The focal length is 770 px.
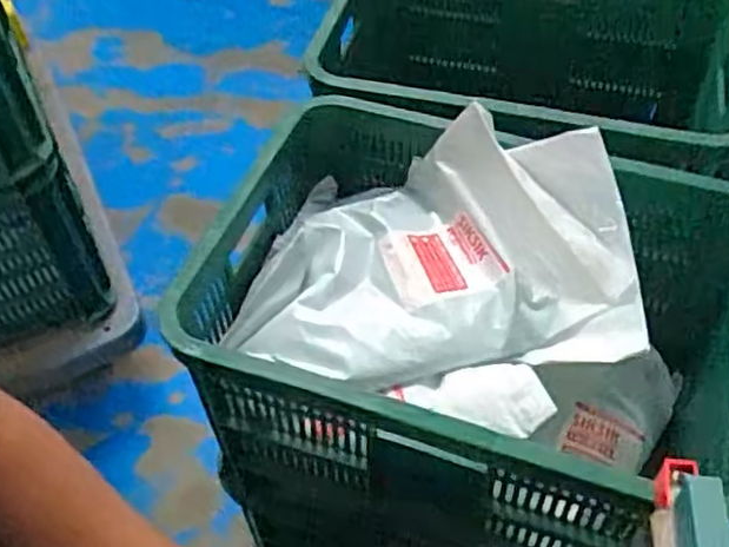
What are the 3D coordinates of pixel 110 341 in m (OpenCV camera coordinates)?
(-0.374, 0.100, 1.148)

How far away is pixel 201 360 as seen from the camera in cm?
63.4

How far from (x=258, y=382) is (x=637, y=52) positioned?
0.79 metres

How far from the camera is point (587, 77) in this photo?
1.17 m

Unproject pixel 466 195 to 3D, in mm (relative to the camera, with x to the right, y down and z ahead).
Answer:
(110, -84, 815)

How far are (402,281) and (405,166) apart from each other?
0.16 metres

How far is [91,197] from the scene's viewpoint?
4.221 feet

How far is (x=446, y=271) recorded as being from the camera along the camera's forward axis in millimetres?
792

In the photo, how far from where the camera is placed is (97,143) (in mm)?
1665

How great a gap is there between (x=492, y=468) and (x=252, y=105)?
127.6cm

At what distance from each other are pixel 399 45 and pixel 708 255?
62.8cm

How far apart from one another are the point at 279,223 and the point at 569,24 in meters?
0.56

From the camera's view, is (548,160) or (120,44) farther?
(120,44)

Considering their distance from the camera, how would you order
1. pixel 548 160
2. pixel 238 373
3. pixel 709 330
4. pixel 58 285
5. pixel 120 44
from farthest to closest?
pixel 120 44
pixel 58 285
pixel 709 330
pixel 548 160
pixel 238 373

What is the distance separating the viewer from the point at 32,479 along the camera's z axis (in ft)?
1.35

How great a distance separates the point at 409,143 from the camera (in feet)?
2.76

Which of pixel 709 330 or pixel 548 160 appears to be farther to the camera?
pixel 709 330

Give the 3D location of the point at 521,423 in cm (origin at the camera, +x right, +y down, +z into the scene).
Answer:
(13.8, 13.2, 66.9)

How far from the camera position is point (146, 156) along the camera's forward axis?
1675mm

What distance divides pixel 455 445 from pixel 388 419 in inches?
2.21

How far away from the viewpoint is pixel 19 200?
959mm

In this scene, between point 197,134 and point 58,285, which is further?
point 197,134

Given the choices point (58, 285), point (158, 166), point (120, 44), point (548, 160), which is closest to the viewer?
point (548, 160)
